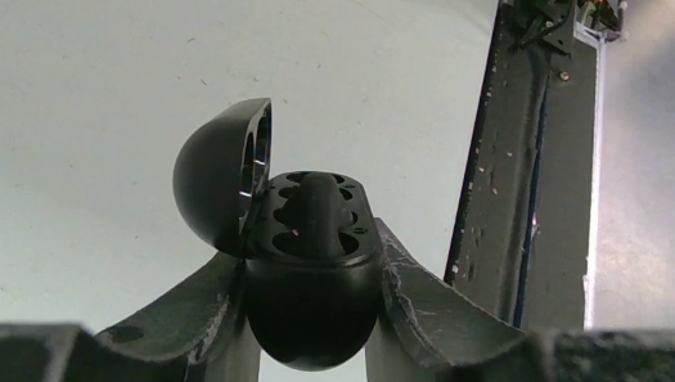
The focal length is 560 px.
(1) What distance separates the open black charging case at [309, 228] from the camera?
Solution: Approximately 10.2 centimeters.
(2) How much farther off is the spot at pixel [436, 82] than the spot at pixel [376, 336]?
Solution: About 38.6 centimeters.
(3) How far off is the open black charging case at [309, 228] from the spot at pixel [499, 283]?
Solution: They're about 35.6 centimeters apart.
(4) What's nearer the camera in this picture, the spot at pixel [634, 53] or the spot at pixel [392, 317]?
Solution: Looks like the spot at pixel [392, 317].
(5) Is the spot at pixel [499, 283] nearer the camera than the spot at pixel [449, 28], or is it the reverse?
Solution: The spot at pixel [499, 283], by the look of it.
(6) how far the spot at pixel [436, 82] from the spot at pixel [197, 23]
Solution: The distance is about 21.1 centimeters.
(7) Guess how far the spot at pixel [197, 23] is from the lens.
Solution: About 41.8 centimeters.
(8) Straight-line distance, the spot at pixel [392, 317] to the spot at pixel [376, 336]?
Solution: I get 1.8 centimeters.
